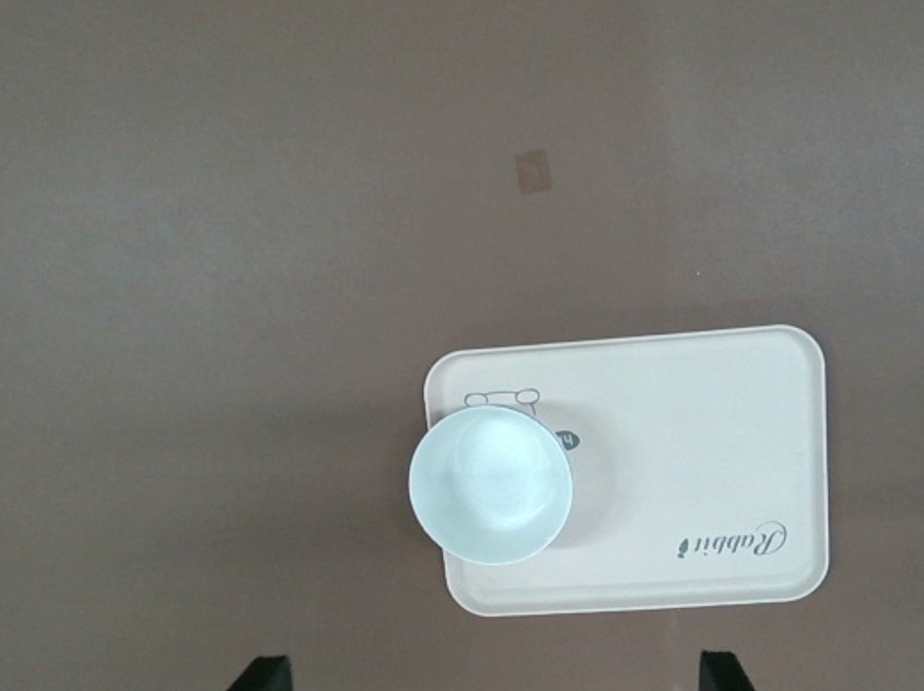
[request] What's the distance from my viewpoint to the tray?
[a] 128 millimetres [b] 62 millimetres [c] 262 millimetres [d] 538 millimetres
[reply] d
[request] check: width of the white bowl < 72 millimetres?
[a] Yes [b] No
[reply] b
[request] Estimate, in the real 3D scene, the distance from the white bowl at x=492, y=479 to the tray at x=692, y=433.
[a] 75 millimetres [b] 161 millimetres
[reply] b
[request] camera to the white bowl distance pls
[a] 336 millimetres [b] 541 millimetres
[reply] b
